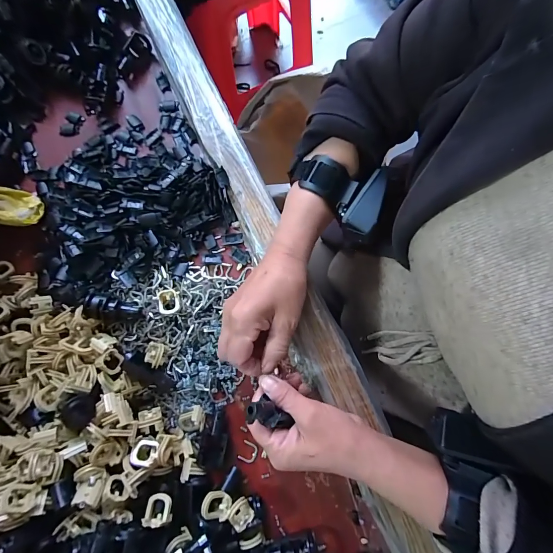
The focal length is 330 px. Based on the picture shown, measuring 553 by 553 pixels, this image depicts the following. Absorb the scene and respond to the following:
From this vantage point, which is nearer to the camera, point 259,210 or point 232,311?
point 232,311

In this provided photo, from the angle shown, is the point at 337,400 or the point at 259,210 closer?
the point at 337,400

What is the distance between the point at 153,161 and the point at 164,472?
33.4 cm

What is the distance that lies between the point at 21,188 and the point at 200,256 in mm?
243

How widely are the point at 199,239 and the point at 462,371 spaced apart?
28.1 centimetres

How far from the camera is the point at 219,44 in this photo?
0.811m

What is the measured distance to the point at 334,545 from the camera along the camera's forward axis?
1.038ft

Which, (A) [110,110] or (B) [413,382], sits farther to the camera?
(A) [110,110]

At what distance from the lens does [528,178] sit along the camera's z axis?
160 millimetres

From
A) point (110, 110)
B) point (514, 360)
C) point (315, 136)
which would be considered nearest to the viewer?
point (514, 360)

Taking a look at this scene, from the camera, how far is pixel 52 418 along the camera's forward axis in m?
0.322

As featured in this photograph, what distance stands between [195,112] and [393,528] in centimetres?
48.6

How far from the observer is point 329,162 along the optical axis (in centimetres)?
29.5

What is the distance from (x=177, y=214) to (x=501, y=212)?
0.297 metres

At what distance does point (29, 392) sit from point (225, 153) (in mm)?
324

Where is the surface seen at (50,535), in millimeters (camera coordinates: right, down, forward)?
(-199, 227, 288)

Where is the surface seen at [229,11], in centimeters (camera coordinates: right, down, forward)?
(-10.8, -60.8, 75.4)

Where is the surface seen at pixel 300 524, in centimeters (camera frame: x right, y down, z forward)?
(2.4, 24.4, 32.3)

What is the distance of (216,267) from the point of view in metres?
0.369

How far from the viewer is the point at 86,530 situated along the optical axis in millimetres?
291

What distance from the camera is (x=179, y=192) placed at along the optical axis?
1.194ft

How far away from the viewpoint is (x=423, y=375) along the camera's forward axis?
0.316 m

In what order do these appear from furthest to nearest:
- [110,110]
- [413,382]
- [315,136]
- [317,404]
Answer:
[110,110], [413,382], [315,136], [317,404]
